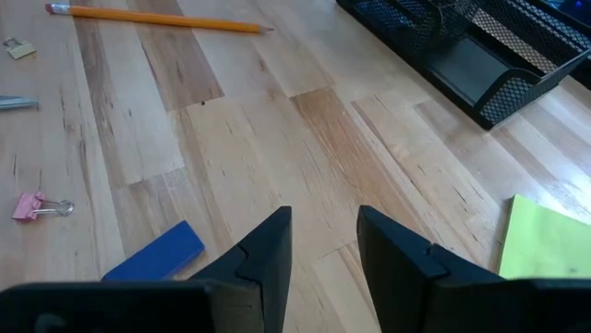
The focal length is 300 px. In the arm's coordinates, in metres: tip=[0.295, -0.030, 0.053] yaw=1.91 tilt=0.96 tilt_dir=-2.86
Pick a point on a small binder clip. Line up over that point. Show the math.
Small binder clip: pixel (31, 200)
Spot straight below the gripper: (310, 270)
Gap right in the picture: about -0.154 m
Gap up in the picture: about 0.030 m
Picture right, in the arm's axes = (cos(yaw), sin(yaw)) = (cos(1.91), sin(1.91)) = (-0.333, 0.943)
Picture up, in the arm's axes = (-sin(yaw), cos(yaw)) = (-0.943, -0.333)
Move = gap right * picture right + gap up * picture up = -0.154 * (-0.333, 0.943) + 0.030 * (-0.943, -0.333) = (0.023, -0.155) m
Goal = tip + move = (0.295, -0.030) + (0.023, -0.155) = (0.318, -0.185) m
Distance to move = sqrt(0.023^2 + (-0.155)^2) = 0.157 m
Lined up already (within 0.02 m)? 0.157 >= 0.02, so no
